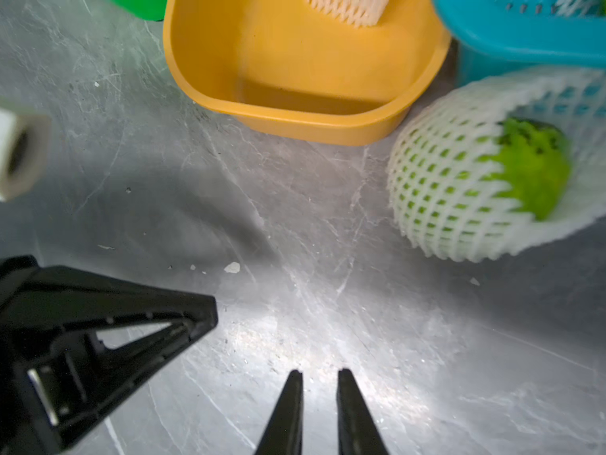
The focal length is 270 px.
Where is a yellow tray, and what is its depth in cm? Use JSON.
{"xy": [312, 78], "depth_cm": 20.5}
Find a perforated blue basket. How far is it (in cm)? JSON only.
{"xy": [510, 35], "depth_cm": 9.7}
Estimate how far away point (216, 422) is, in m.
0.21
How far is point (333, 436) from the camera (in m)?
0.19
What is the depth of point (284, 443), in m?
0.06
